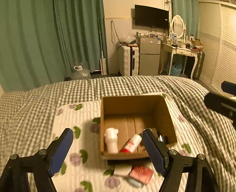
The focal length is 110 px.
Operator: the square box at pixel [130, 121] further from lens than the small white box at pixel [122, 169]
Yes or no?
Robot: yes
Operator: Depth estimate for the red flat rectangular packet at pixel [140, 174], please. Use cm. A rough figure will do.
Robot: 27cm
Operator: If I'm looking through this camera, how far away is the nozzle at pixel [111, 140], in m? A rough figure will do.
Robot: 0.33m
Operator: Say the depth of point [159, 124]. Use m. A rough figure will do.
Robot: 0.39m
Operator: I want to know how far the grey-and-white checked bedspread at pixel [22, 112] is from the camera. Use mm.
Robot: 368mm
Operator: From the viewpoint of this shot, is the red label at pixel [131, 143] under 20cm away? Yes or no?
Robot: no
